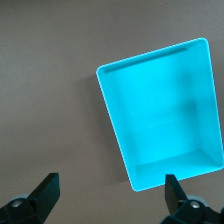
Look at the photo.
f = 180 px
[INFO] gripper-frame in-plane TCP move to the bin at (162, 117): 0.113 m to the right; 0.010 m up.
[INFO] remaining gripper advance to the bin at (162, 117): 0.330 m.
